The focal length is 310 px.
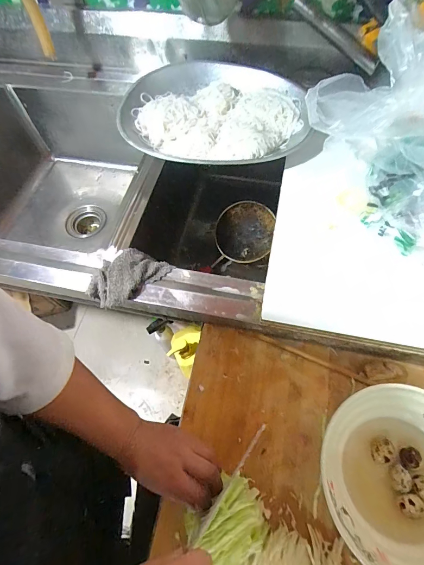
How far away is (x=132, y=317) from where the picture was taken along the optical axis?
4.269ft

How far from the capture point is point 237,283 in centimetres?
49.8

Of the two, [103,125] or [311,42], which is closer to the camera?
[311,42]

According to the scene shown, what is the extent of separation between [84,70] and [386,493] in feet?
3.533

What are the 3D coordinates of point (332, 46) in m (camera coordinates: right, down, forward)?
(0.256, -0.500, 0.651)

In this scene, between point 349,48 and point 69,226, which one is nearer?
point 349,48

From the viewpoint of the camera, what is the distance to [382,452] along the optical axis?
0.391 metres

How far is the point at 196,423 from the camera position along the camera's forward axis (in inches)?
17.84

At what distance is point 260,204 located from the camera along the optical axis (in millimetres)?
778

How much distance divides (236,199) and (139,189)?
0.245 metres

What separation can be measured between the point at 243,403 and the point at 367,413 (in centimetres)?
16.7

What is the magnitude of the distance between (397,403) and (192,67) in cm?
74.0

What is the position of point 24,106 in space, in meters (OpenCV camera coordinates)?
(-0.517, -0.488, 0.863)

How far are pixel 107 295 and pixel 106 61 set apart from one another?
657 mm

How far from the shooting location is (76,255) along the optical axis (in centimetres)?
54.2

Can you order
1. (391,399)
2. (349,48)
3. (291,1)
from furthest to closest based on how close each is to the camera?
(349,48) > (291,1) > (391,399)

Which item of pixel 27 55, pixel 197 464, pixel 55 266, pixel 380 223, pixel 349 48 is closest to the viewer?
pixel 197 464

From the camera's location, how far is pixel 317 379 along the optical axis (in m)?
0.471

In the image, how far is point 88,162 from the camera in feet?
3.139

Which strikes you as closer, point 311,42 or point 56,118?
point 311,42

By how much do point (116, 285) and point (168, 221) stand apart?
0.322 metres

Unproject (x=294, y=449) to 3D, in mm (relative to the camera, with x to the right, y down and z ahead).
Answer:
(113, 228, 429)

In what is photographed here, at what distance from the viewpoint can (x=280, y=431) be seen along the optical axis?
44.3 cm
